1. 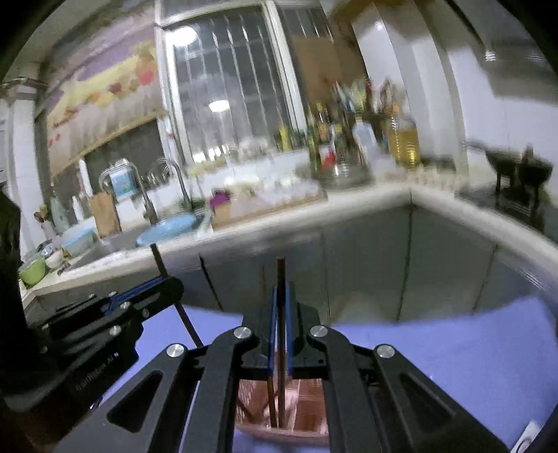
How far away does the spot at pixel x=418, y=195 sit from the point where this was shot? ~61.3 centimetres
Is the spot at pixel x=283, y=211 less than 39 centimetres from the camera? no
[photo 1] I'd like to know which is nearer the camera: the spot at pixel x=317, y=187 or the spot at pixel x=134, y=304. the spot at pixel x=134, y=304
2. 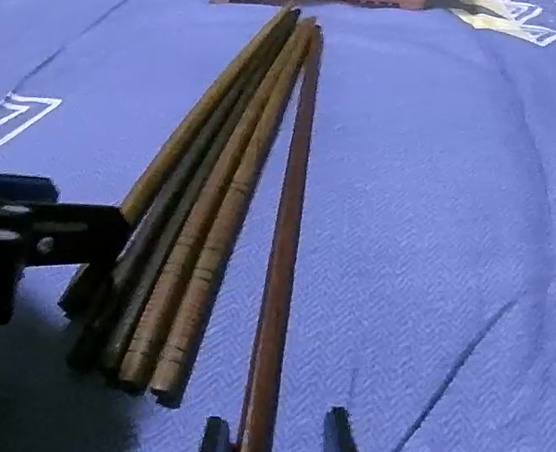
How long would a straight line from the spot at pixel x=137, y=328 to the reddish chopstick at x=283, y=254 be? ~5.0 centimetres
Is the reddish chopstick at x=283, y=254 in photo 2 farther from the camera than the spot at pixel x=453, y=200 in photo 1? no
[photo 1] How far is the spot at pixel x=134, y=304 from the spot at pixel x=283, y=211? ~58.3 centimetres
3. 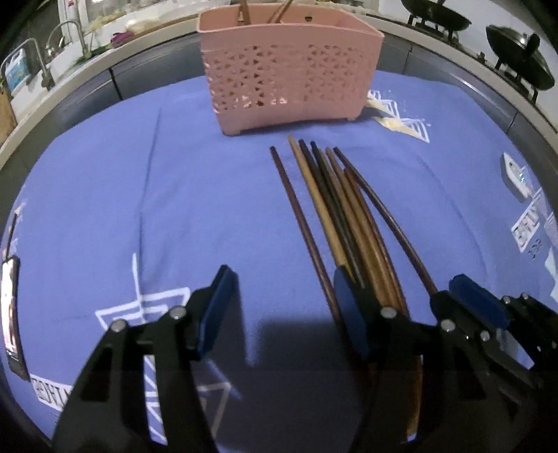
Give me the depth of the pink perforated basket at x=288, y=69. ~14.5 centimetres
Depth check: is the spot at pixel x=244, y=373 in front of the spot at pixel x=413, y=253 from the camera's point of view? yes
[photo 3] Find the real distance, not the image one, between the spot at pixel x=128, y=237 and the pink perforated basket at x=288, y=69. ~18.4 centimetres
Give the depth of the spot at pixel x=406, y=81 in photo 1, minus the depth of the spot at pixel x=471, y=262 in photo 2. 55.4 centimetres
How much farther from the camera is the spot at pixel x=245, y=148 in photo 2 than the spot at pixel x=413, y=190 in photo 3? 3.7 centimetres
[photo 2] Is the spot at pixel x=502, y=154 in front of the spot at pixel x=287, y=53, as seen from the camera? yes
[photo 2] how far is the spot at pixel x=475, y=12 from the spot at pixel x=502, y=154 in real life ~17.2 centimetres
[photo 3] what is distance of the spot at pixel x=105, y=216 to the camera ~14.1 centimetres
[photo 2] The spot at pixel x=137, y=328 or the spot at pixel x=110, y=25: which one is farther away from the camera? the spot at pixel x=110, y=25
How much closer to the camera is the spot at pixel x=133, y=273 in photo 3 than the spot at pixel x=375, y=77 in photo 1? 75.9 centimetres
